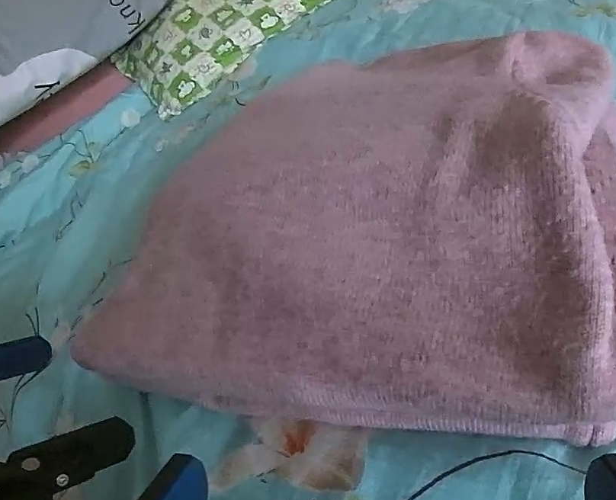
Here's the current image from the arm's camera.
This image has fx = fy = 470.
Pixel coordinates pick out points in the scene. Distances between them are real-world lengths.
the point at (543, 62) to the point at (299, 59) straight line:
13.9 inches
camera range gap the point at (299, 59) over the point at (149, 339):
13.7 inches
the point at (547, 155) depth estimate:
5.8 inches
range the point at (547, 155) to the point at (231, 313):
5.2 inches
the point at (151, 470) depth:
7.9 inches
depth difference (the point at (447, 48) farther than the point at (543, 62)):
2.9 inches
3D dist the point at (149, 339) to the point at (447, 48):
11.4 inches
